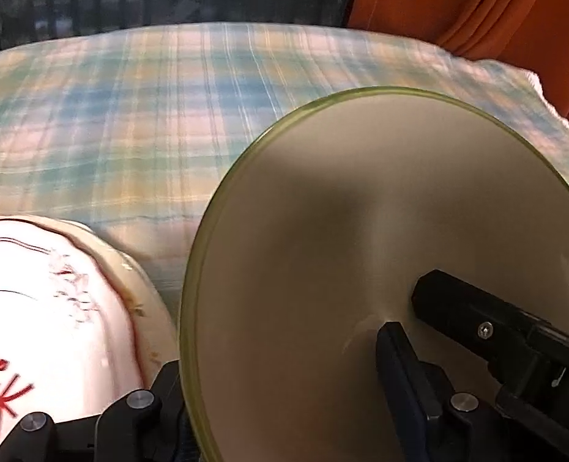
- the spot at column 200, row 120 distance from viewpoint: 12.9 inches
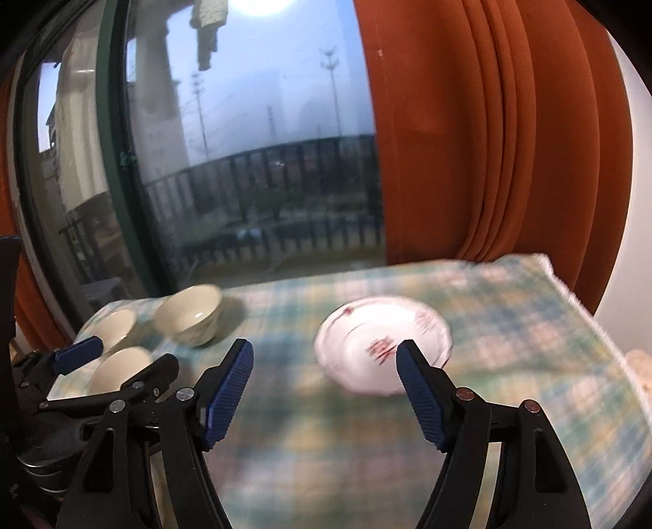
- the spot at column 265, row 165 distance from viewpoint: 21.7 inches
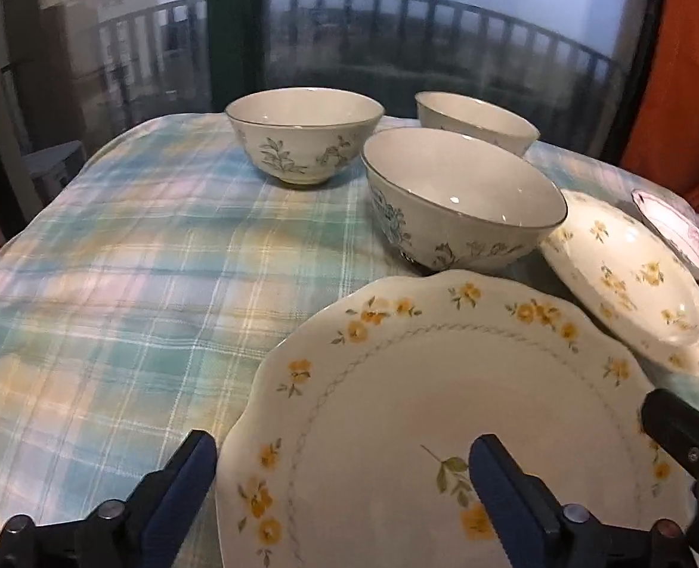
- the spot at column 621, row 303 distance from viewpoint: 9.0 inches
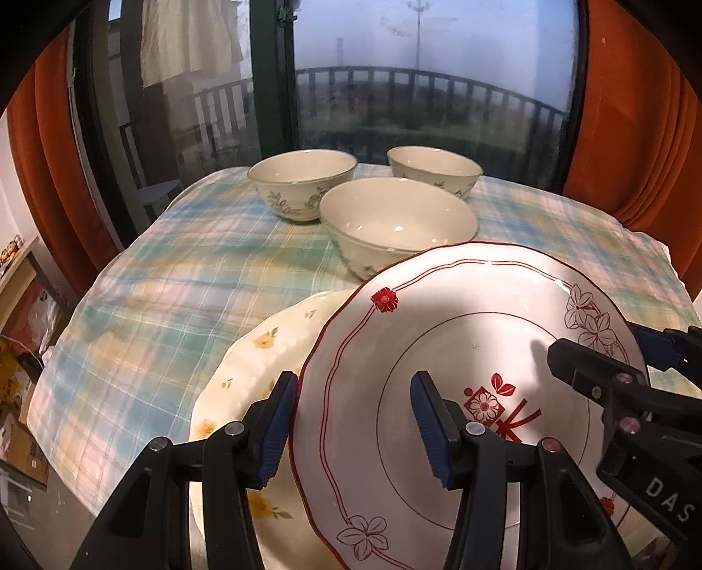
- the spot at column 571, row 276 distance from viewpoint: 4.6 inches
